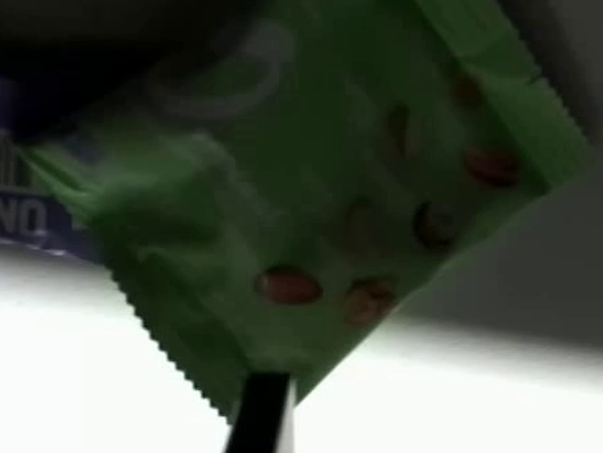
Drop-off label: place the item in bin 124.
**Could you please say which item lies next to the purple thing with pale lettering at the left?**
The green packet

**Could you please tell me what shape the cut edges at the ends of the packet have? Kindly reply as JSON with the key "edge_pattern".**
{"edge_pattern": "zigzag"}

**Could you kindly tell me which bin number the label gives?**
Bin 124

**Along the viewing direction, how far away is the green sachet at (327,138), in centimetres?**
The camera is separated from the green sachet at (327,138) by 20.2 cm.

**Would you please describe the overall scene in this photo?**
A shiny packet with pictures of reddish-brown, nut-like shapes fills much of the view, tilted at an angle. Part of a dark purple item with pale lettering shows at the left, and a dark, narrow tip pokes in from the bottom. The background is bright white in the lower part and grey at the right, while the top left is very dark.

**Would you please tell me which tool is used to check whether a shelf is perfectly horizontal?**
A spirit level

